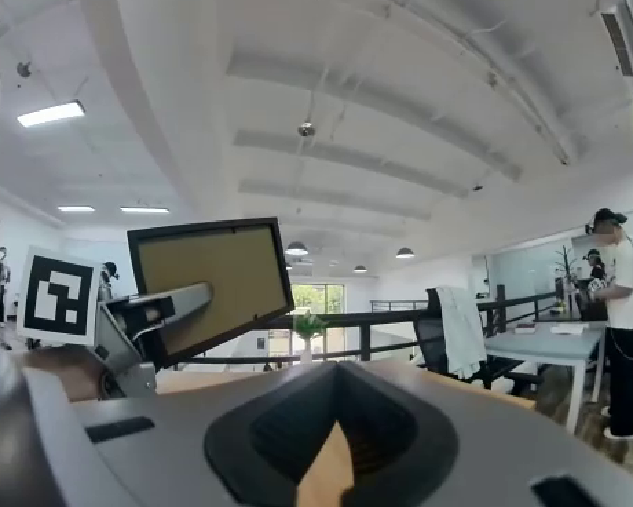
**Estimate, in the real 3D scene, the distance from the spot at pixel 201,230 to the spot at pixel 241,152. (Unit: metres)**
They're about 4.12 metres apart.

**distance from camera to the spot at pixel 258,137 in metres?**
Its depth is about 3.40 metres.

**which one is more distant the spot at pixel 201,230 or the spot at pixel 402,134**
The spot at pixel 402,134 is deeper.

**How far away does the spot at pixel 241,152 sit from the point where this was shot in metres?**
Close to 3.66 metres.

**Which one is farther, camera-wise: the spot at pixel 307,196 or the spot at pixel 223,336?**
It's the spot at pixel 307,196.

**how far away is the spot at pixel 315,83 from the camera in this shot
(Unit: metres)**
2.17 metres, roughly.

